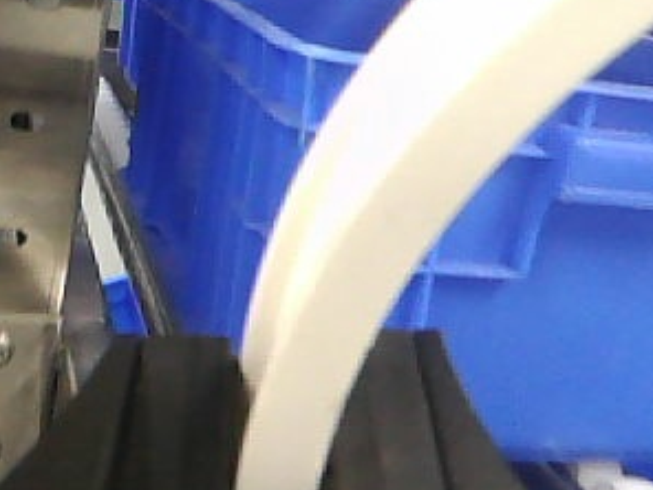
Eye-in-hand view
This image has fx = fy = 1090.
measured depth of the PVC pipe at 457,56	90 millimeters
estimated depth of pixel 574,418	492 millimeters
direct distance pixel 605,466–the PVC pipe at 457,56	442 millimeters
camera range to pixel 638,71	770 millimeters
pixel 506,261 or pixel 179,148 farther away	pixel 179,148
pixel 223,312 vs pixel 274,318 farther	pixel 223,312
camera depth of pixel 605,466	504 millimeters
